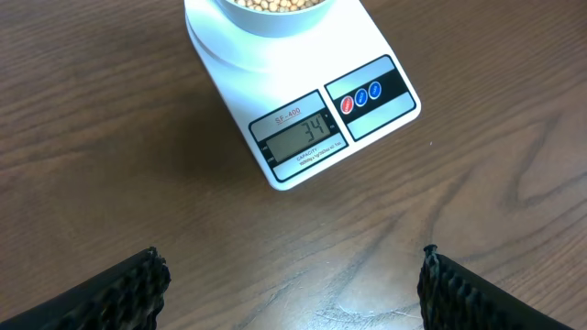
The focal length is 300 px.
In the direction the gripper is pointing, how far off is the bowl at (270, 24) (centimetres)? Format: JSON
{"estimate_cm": 16}

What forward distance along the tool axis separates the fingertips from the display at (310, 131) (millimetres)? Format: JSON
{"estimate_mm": 165}

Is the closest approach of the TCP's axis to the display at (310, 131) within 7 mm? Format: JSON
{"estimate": false}

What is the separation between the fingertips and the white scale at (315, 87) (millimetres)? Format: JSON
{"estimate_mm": 187}

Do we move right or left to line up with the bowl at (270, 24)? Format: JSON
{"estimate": "left"}

